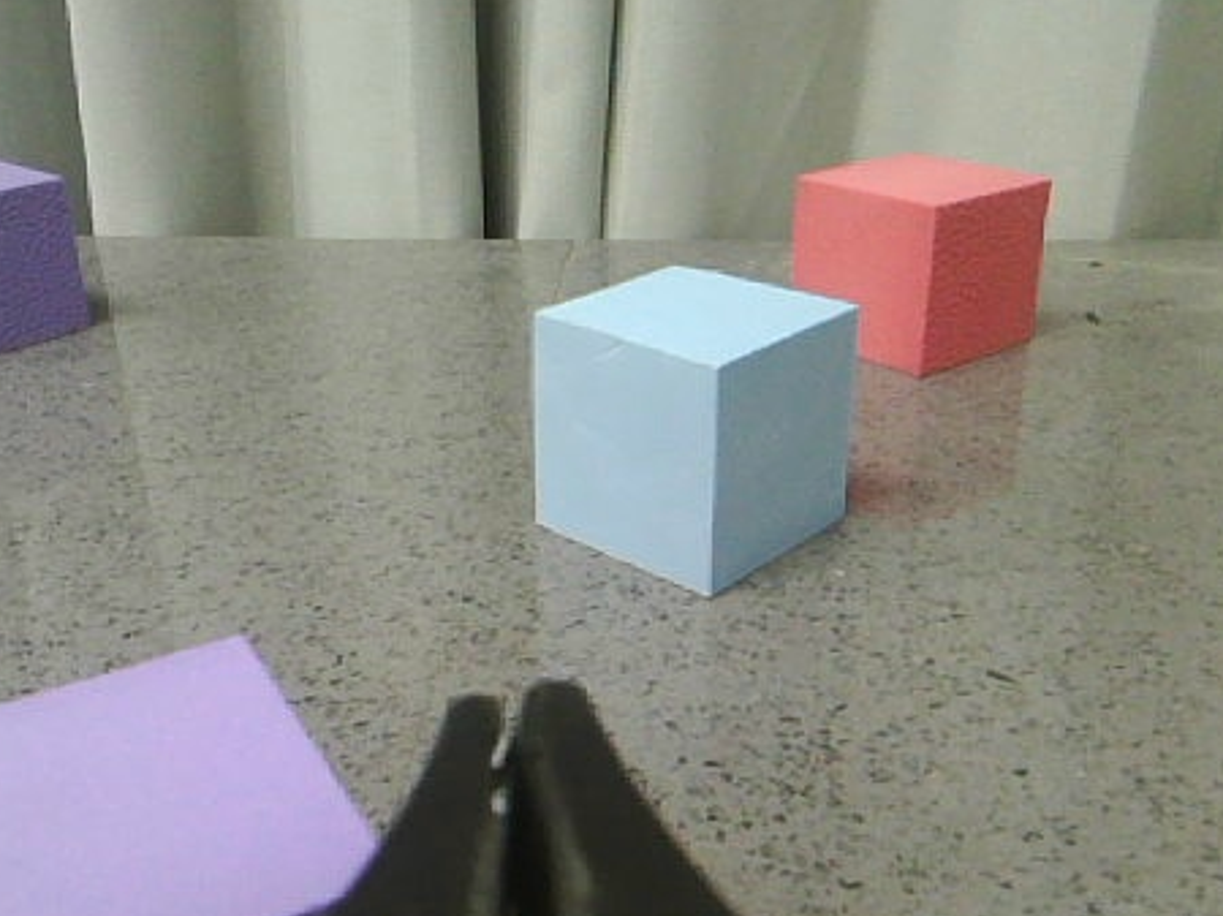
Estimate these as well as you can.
true width of the block at (694, 390) (metres) ... 0.08
